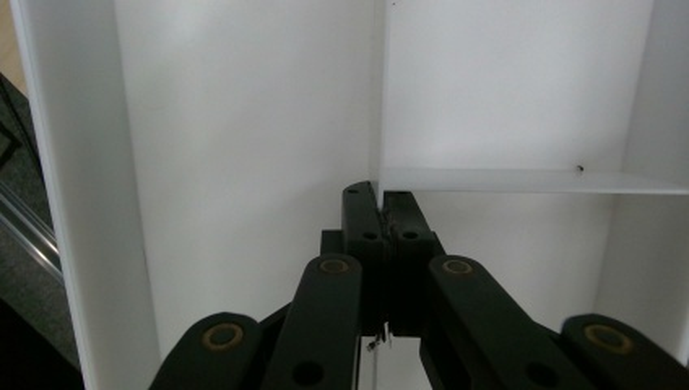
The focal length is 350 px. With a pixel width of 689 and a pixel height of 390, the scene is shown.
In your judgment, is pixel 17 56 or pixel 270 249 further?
pixel 17 56

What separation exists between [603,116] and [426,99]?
3.33 inches

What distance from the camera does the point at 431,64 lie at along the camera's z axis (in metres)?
0.153

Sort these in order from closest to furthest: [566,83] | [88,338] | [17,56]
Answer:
[88,338]
[566,83]
[17,56]

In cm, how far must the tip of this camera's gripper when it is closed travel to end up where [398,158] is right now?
6.1

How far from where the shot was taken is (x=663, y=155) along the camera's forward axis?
0.146 m

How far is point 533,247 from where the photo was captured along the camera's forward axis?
0.570ft

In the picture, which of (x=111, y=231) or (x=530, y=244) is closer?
(x=111, y=231)

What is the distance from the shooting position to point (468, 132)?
0.166 metres

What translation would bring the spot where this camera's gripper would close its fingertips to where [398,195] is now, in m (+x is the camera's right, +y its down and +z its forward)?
(0.008, -0.007, 0.000)

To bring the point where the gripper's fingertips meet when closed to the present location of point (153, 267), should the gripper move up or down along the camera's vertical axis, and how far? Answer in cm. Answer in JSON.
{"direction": "down", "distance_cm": 3.0}

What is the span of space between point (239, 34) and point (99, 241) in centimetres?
10.5

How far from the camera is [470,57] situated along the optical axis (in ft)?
0.499

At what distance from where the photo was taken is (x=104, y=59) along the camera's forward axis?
0.145 meters

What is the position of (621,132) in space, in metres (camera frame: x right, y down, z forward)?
(0.131, -0.030, 0.166)

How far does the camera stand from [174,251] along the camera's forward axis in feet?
0.587

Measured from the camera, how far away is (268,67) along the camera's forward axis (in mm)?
158

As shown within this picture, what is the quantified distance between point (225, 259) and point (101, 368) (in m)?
0.066

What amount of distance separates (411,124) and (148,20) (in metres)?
0.127

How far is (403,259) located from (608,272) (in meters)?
0.158

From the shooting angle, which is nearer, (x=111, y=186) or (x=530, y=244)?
(x=111, y=186)

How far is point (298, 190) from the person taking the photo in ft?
0.565

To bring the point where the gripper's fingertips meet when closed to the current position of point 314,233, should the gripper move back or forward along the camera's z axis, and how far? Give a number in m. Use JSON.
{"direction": "forward", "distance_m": 0.065}

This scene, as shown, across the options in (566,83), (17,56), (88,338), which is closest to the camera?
(88,338)

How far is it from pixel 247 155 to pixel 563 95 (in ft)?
0.490

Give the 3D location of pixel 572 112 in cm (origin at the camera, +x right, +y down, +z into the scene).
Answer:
(10.6, -3.8, 16.3)

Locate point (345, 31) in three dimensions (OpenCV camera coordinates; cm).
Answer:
(0.0, -7.1, 15.3)
